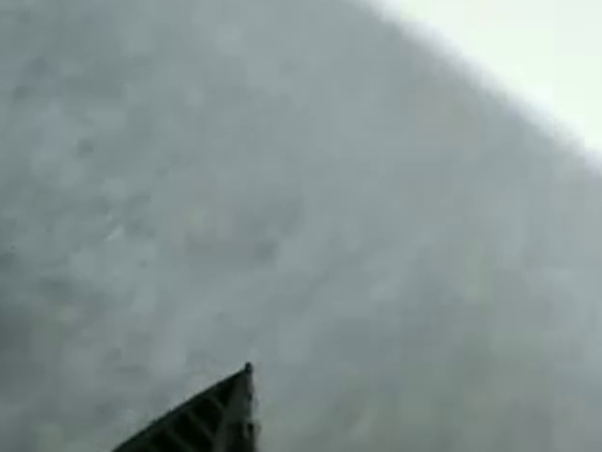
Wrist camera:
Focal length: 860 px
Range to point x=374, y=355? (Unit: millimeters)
289 millimetres

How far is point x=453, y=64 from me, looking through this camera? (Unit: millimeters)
473 millimetres

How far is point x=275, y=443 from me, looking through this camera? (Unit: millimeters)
242 millimetres

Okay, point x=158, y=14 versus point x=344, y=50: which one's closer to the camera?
Point x=158, y=14

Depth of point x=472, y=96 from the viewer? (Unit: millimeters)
462 millimetres

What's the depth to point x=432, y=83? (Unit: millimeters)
444 millimetres

